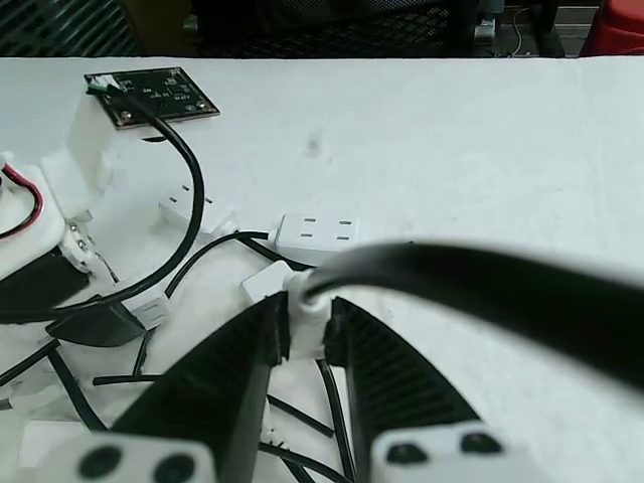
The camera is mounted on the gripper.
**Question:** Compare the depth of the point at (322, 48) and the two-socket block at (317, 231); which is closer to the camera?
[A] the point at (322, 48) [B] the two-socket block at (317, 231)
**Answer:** B

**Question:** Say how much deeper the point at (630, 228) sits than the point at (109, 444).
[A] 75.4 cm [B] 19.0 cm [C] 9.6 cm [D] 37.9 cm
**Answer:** B

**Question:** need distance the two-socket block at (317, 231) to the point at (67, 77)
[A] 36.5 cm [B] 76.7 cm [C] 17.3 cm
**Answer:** A

